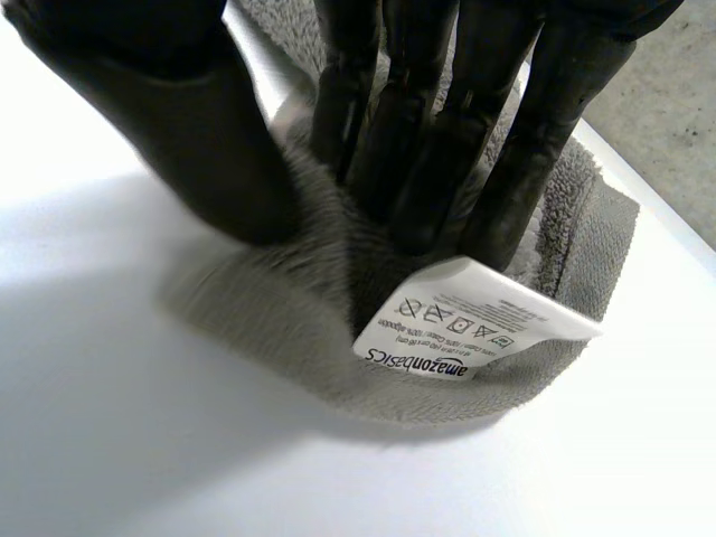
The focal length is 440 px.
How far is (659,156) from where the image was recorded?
1.954ft

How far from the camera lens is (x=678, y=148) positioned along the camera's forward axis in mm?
580

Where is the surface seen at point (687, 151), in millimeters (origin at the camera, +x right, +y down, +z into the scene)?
(439, -149, 575)

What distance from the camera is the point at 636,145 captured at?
0.611 metres

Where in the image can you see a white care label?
[476,324]

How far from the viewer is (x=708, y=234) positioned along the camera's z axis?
57.4 cm

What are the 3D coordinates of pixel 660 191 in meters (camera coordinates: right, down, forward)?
(0.421, -0.100, 0.599)

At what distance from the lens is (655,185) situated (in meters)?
0.602

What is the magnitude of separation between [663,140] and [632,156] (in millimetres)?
40

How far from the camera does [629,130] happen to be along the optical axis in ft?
2.010

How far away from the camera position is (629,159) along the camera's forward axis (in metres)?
0.616

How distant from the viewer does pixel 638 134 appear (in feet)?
1.991
